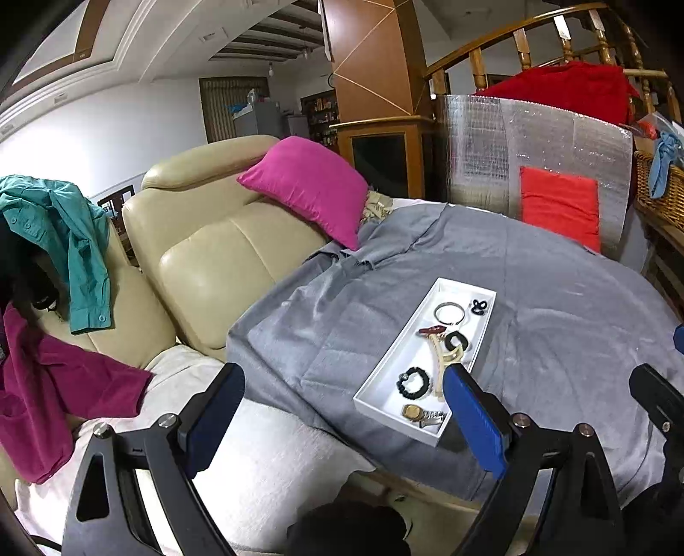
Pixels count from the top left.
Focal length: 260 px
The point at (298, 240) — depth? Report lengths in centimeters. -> 72.9 cm.
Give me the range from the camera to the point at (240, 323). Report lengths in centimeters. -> 57.1 cm.
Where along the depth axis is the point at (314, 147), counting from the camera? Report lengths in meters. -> 0.771 m.
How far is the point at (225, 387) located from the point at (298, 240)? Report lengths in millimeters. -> 669 mm.
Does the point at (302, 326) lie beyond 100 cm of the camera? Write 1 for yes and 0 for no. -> 0
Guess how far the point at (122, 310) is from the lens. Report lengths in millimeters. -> 482 mm.
